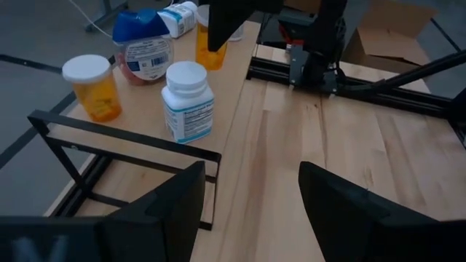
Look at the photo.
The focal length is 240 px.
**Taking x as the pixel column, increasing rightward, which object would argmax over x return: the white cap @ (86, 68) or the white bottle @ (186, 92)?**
The white bottle.

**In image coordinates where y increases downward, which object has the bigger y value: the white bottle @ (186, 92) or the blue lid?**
The white bottle.

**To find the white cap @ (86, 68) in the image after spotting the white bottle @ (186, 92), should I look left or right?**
Left.

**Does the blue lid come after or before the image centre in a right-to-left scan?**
After.

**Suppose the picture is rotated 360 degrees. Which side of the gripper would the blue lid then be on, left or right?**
Left.

